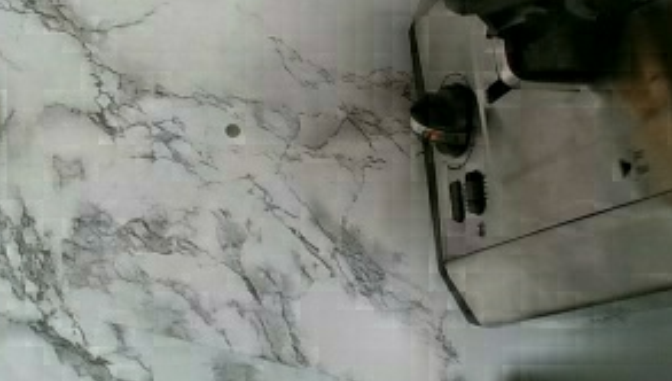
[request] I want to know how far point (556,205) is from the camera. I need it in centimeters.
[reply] Point (556,205) is at a depth of 21.3 cm.
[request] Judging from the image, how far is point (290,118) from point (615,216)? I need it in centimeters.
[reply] The estimated distance from point (615,216) to point (290,118) is 16.1 cm.
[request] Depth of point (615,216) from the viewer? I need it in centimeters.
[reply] In camera coordinates, point (615,216) has a depth of 19.0 cm.
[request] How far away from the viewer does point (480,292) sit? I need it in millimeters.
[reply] Looking through the camera, point (480,292) is about 270 mm away.
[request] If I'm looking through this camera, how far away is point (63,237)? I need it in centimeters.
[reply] Point (63,237) appears at a camera distance of 27.7 cm.
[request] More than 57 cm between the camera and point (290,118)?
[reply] nope
